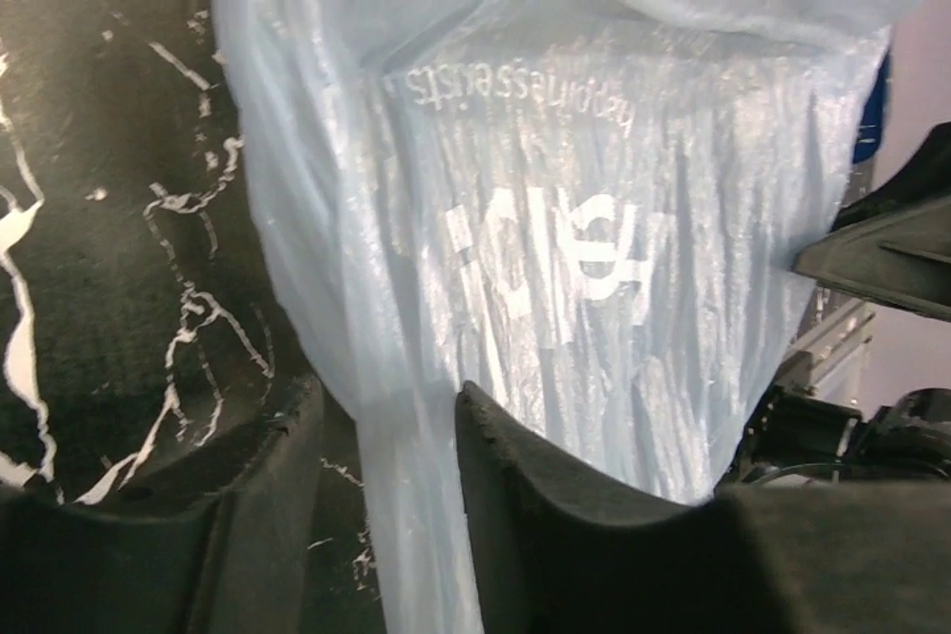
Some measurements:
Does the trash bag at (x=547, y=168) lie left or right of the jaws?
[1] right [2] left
[1] right

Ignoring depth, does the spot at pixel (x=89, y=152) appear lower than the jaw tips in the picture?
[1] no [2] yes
[1] no

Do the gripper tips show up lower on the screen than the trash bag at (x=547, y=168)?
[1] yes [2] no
[1] yes

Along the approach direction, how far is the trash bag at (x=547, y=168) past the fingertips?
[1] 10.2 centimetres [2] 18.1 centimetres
[1] 10.2 centimetres

